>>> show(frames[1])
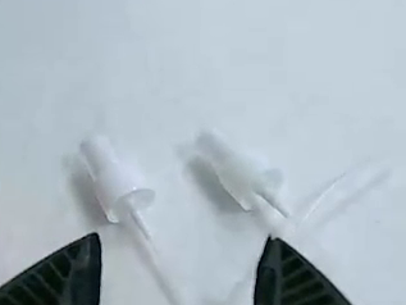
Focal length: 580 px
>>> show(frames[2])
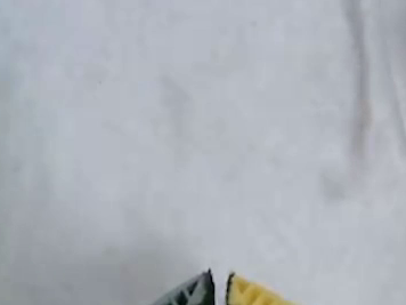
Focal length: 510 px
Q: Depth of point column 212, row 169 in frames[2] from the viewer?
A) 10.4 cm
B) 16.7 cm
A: B
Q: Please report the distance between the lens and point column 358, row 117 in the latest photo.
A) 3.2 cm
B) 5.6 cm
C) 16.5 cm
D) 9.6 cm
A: C
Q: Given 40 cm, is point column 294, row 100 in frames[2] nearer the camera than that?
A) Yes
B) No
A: A
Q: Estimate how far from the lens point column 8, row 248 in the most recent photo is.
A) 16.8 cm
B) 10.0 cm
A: A
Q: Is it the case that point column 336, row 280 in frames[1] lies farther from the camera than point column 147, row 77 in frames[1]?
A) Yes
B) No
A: B
